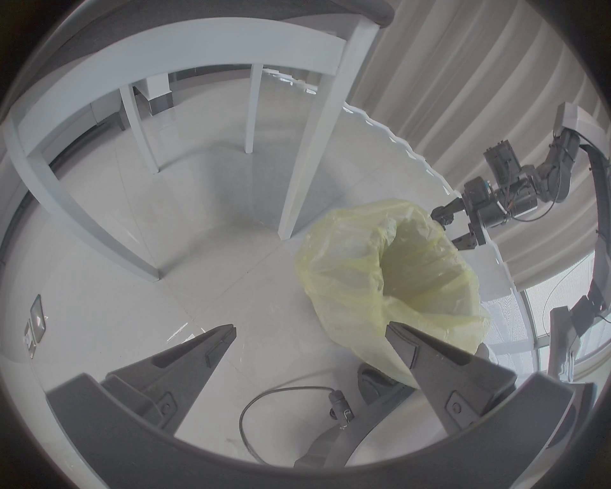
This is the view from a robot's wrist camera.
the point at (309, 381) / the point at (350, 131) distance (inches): 45.0
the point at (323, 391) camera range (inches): 11.3
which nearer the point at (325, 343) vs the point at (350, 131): point at (325, 343)
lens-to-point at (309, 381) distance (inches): 11.4
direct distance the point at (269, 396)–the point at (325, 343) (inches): 6.5
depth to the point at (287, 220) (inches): 13.4
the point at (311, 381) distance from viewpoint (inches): 11.4
